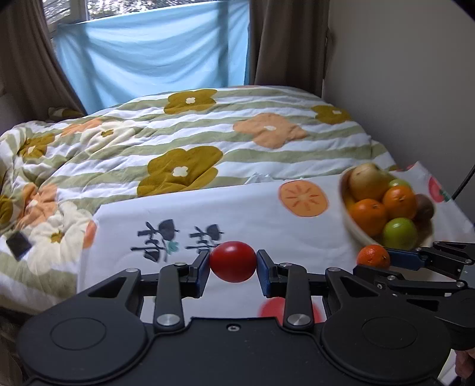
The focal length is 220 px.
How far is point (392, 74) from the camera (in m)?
0.71
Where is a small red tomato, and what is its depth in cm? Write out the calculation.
Location: (233, 262)
Edges: (233, 241), (233, 282)
Apparent size = 282 − 241 = 41 px
True size ≈ 2.7 cm
Depth = focal length × true size / apparent size = 220 × 2.7 / 41 = 14.5 cm
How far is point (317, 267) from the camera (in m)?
0.27
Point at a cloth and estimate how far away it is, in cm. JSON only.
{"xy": [118, 59], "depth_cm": 106.3}
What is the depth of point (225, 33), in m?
1.13
